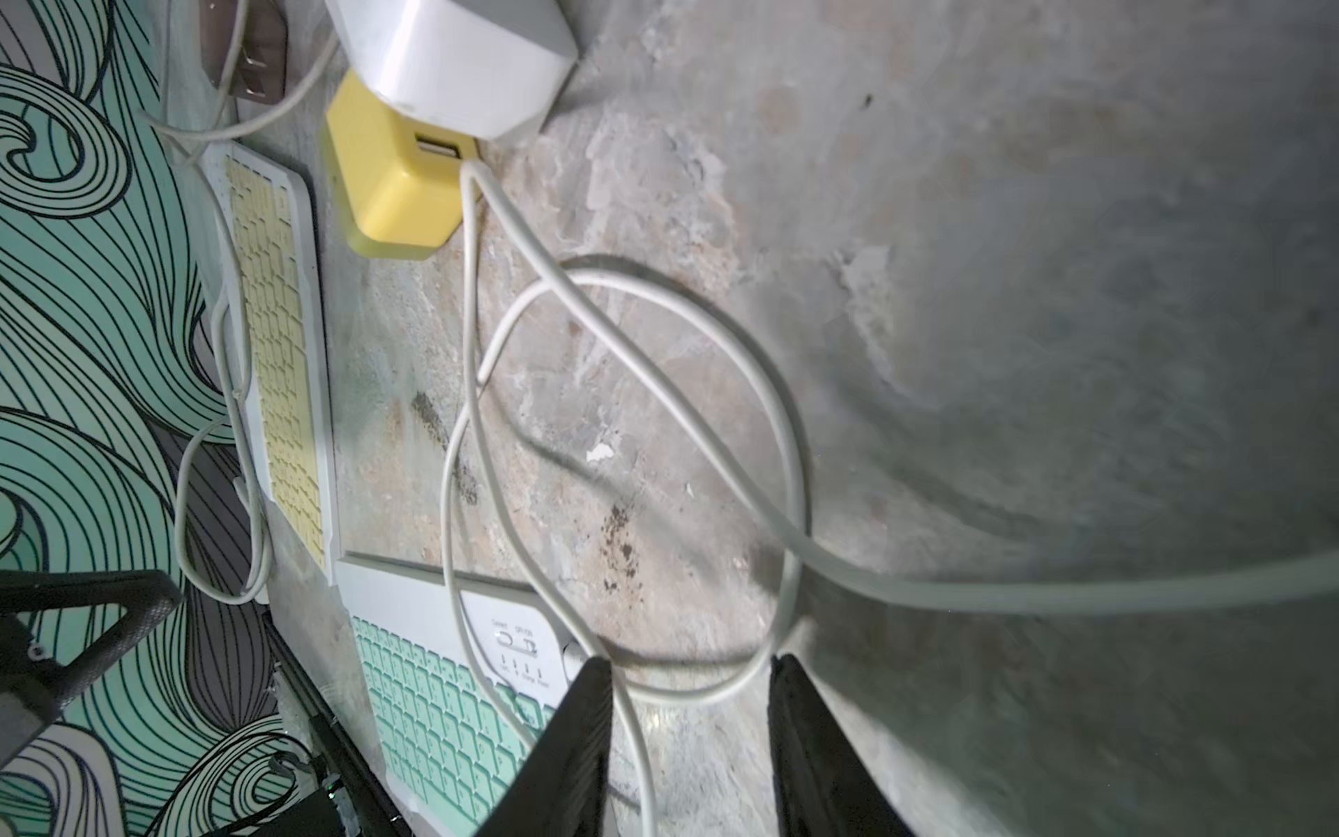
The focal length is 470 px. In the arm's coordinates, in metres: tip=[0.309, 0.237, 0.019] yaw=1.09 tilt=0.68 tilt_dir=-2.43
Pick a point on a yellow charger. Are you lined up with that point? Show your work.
Yellow charger: pixel (392, 158)
Going straight down, the gripper lands at: (740, 624)
Offset right in the picture ≈ -0.095 m
Offset up in the picture ≈ 0.104 m
Picture right, in the arm's axes = (cos(yaw), sin(yaw)) = (cos(1.09), sin(1.09)) = (0.462, 0.887)
Picture up, in the arm's axes = (-sin(yaw), cos(yaw)) = (-0.887, 0.462)
Move = offset right × picture right + offset up × picture up = -0.095 × (0.462, 0.887) + 0.104 × (-0.887, 0.462) = (-0.136, -0.036) m
Target = tip + move = (0.309, 0.237) + (-0.136, -0.036) = (0.173, 0.201) m
Length of the move = √((-0.136)² + (-0.036)²) = 0.141 m
Lined up (within 0.02 m)? 0.141 ≥ 0.02, so no
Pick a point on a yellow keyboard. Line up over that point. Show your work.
Yellow keyboard: pixel (262, 219)
Going straight down, the gripper lands at: (740, 624)
Offset right in the picture ≈ -0.310 m
Offset up in the picture ≈ 0.110 m
Picture right, in the arm's axes = (cos(yaw), sin(yaw)) = (cos(1.09), sin(1.09)) = (0.462, 0.887)
Picture up, in the arm's axes = (-sin(yaw), cos(yaw)) = (-0.887, 0.462)
Move = offset right × picture right + offset up × picture up = -0.310 × (0.462, 0.887) + 0.110 × (-0.887, 0.462) = (-0.241, -0.224) m
Target = tip + move = (0.309, 0.237) + (-0.241, -0.224) = (0.068, 0.013) m
Length of the move = √((-0.241)² + (-0.224)²) = 0.329 m
Already lined up (within 0.02 m)? 0.329 ≥ 0.02, so no
